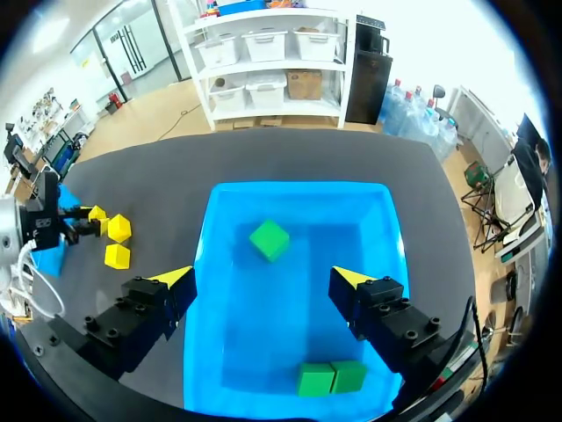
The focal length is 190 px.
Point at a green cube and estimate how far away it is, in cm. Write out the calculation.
Position in the image: (270, 237)
Edges: (260, 250), (282, 228)
Span in the image = sqrt((282 - 260)^2 + (250 - 228)^2) = 31 px
True span ≈ 3.1 cm
Depth = focal length * true span / span in the image = 190 * 3.1 / 31 = 19.0 cm
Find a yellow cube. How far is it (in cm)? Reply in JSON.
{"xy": [119, 226], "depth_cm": 21.4}
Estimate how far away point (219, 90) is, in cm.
115.6
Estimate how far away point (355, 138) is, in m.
0.288
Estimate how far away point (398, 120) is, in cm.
102.8
